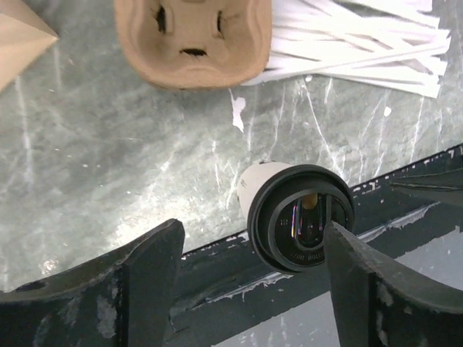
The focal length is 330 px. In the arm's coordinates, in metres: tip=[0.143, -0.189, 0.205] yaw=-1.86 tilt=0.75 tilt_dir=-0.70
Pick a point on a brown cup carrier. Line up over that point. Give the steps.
Brown cup carrier: pixel (195, 42)
Spot straight below the gripper: (191, 164)
Offset right in the picture ~ 0.001 m
Offset up in the picture ~ 0.106 m
Picture right, in the arm's axes = (cos(yaw), sin(yaw)) = (cos(-1.86), sin(-1.86)) = (-0.285, -0.958)
Picture up, in the arm's axes = (-sin(yaw), cos(yaw)) = (0.958, -0.285)
Move = offset right * picture right + offset up * picture up = 0.001 * (-0.285, -0.958) + 0.106 * (0.958, -0.285) = (0.101, -0.031) m
New position = tip + move = (0.143, -0.189) + (0.101, -0.031) = (0.244, -0.220) m
Length of the move = sqrt(0.101**2 + (-0.031)**2) = 0.106 m
Lined up before the move (within 0.02 m)? 0.106 >= 0.02, so no
